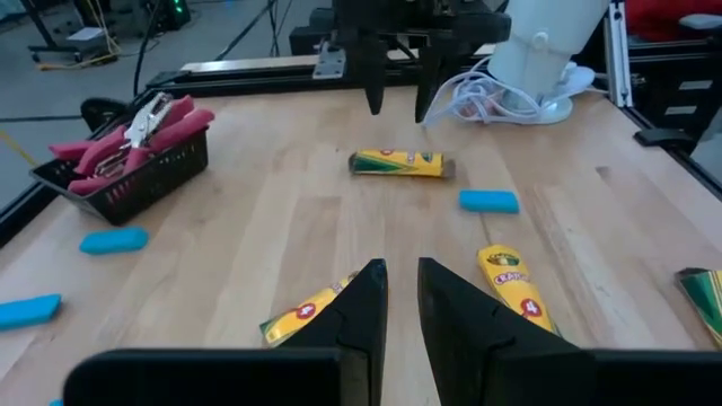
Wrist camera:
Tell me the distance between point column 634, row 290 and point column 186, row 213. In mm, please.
423 millimetres

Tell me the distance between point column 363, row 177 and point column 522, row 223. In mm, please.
177 millimetres

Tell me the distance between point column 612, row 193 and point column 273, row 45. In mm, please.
3535 millimetres

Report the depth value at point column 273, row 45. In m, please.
3.38 metres

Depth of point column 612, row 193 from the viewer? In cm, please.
37 centimetres

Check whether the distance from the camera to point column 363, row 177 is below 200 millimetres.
no

